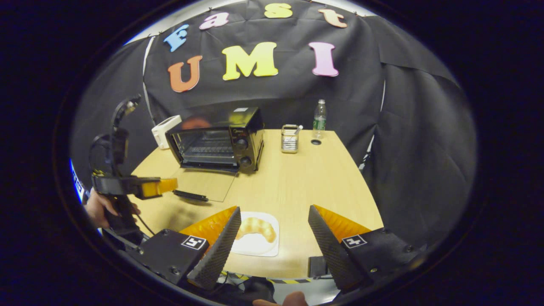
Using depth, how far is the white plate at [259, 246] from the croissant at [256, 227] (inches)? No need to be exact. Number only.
2
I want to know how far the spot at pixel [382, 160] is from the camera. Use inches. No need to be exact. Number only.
29
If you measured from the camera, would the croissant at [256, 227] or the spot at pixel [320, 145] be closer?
croissant at [256, 227]
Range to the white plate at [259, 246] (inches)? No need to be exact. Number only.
10
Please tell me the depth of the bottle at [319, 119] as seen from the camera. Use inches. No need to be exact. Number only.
26
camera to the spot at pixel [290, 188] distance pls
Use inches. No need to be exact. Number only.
17
